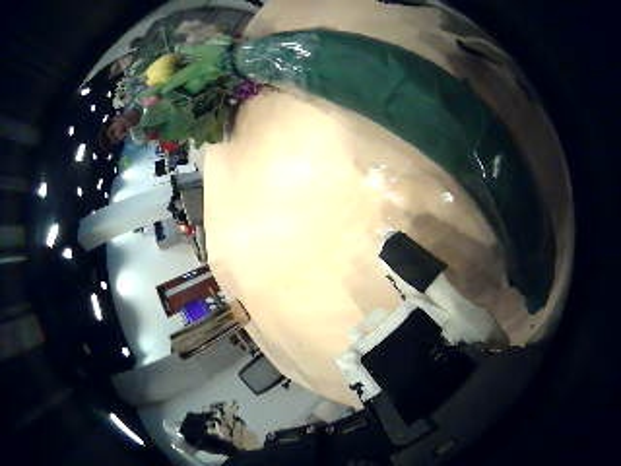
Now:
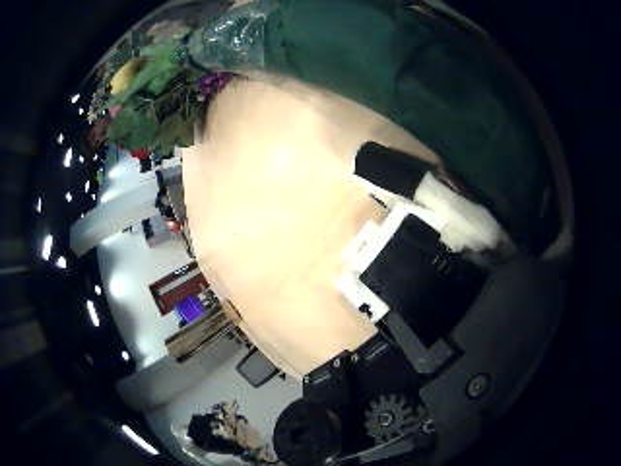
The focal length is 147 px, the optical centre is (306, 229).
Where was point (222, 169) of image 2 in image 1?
[248, 171]
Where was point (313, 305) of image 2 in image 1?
[327, 297]
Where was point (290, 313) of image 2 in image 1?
[302, 309]
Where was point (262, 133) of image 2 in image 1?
[290, 139]
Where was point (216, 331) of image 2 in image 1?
[222, 331]
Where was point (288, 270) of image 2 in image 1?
[305, 263]
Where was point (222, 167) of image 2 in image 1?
[248, 169]
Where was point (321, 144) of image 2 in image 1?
[341, 149]
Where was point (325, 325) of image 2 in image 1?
[337, 318]
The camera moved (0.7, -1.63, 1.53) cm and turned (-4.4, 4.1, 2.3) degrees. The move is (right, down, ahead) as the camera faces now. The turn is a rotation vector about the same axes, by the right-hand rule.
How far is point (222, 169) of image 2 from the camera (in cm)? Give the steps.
Match in image 1: (248, 171)
Lens distortion: too large to triangulate
Depth by eye ~ 14.9 cm
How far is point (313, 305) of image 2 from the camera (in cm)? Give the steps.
Match in image 1: (327, 297)
Lens distortion: small
With the camera's turn undone = (327, 297) rotated by (4.4, -4.1, -2.3) degrees = (318, 283)
Shift in y = 283 - 305 = -22 px
Pixels from centre = 283 - 229 = 54 px
Depth = (focal length * move down - pixels from centre * move ahead) / shift = (147 * (-1.63) - 54 * 1.53) / (-22) = (-239.61 - 82.62) / (-22) = -322.23 / (-22) = 14.6 cm
